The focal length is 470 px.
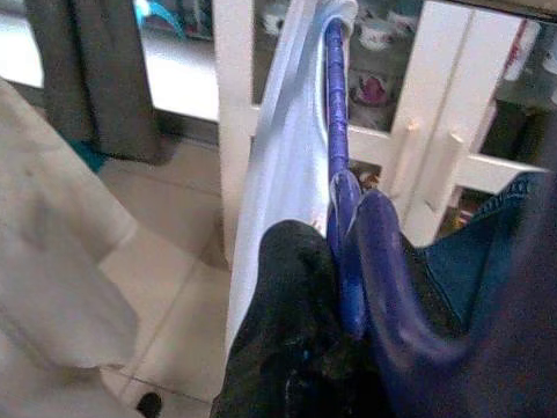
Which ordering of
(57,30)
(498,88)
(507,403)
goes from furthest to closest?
(57,30), (498,88), (507,403)

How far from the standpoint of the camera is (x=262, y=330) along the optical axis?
0.064 metres

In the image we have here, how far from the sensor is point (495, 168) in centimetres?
70.0

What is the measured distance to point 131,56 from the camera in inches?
41.52

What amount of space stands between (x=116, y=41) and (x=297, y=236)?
1.069 metres

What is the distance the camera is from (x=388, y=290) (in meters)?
0.066

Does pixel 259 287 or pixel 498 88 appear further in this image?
pixel 498 88

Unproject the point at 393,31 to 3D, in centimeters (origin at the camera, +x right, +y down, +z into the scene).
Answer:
(17.0, -26.3, 67.3)

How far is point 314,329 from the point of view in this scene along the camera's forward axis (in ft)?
0.208

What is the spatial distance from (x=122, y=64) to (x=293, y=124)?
1.005 metres

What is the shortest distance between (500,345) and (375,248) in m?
0.021

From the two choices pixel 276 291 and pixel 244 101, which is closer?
pixel 276 291

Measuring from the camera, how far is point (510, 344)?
0.057 meters

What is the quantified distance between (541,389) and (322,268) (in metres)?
0.033

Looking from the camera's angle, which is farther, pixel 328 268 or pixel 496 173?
pixel 496 173

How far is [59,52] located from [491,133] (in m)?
0.913

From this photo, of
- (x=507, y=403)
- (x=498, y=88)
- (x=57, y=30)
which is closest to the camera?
(x=507, y=403)

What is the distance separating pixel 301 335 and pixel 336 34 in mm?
120

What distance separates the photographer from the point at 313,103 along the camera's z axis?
6.38 inches

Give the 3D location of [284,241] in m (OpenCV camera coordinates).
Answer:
(0.001, 0.006, 0.082)

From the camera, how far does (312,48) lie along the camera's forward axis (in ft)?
0.535

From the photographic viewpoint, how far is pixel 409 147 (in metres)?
0.711

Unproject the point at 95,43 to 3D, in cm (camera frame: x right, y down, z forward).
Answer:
(-39.9, -36.2, 102.5)
